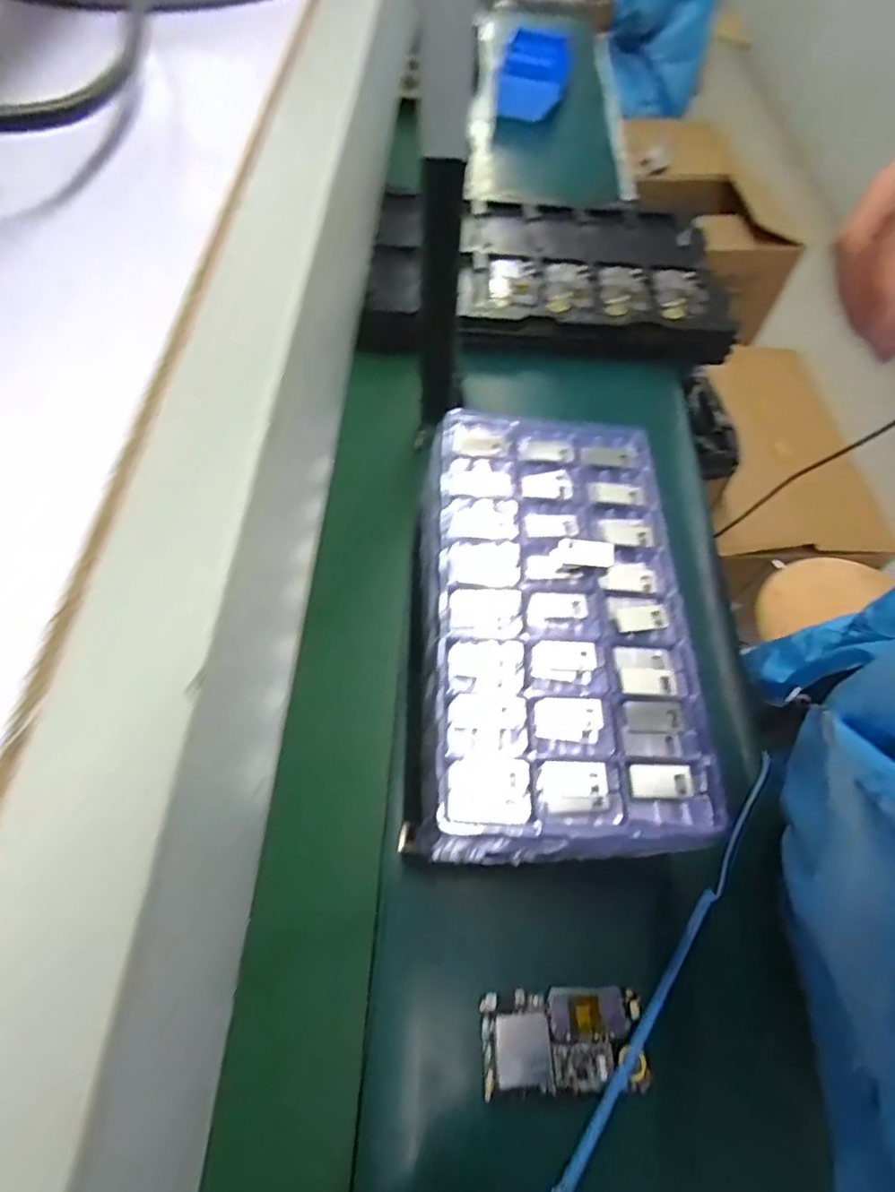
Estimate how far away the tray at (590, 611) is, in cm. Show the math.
Endpoints: (570, 422), (570, 859)
Real size ≈ 36.8 cm
Size in pixels = 859 - 422 = 437 px
Focal length ≈ 570 px
Distance = focal length × real size / size in pixels = 570 × 36.8 / 437 = 48.0 cm
